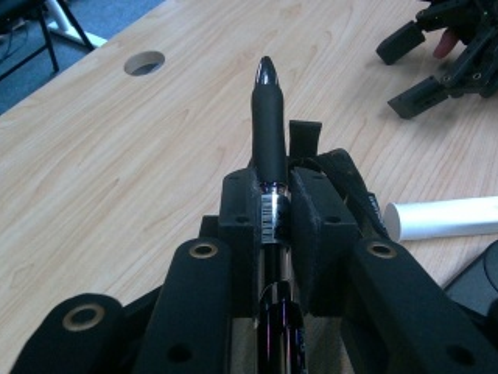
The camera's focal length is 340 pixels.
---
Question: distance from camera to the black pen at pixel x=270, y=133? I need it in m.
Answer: 0.133 m

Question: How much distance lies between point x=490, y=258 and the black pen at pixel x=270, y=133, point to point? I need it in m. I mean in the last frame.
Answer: 0.166 m

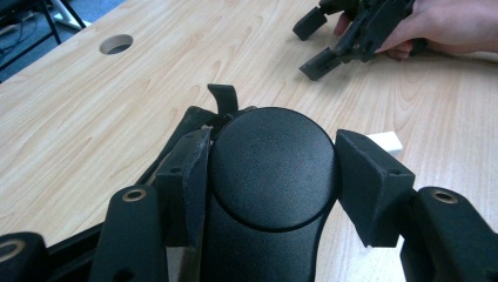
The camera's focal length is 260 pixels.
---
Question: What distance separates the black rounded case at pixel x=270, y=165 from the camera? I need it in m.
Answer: 0.092 m

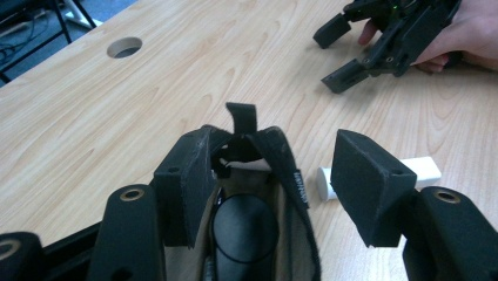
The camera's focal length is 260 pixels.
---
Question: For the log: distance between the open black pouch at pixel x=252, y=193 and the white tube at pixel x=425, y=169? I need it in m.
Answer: 0.134 m

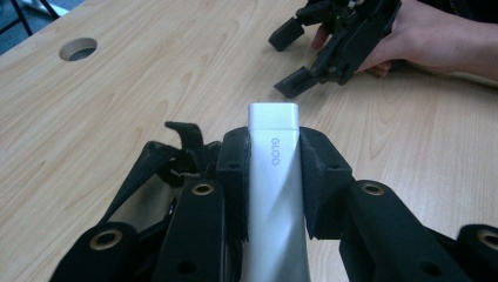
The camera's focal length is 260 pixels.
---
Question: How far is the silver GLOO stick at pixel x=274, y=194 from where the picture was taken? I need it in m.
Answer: 0.089 m

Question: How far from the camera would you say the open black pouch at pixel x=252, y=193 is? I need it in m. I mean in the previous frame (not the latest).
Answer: 0.208 m

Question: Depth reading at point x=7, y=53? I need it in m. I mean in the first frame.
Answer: 1.621 m

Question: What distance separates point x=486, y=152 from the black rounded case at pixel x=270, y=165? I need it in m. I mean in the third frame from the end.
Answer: 0.250 m

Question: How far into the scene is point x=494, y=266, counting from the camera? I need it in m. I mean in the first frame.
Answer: 0.200 m

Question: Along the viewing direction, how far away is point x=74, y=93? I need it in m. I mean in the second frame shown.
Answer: 0.319 m

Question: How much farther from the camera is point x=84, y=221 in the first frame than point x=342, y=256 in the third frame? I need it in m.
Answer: 0.088 m

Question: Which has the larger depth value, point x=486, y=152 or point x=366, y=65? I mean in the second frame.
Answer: point x=366, y=65

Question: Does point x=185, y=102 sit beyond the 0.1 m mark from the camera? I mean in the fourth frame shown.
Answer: yep

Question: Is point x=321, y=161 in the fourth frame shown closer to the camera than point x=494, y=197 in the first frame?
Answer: yep

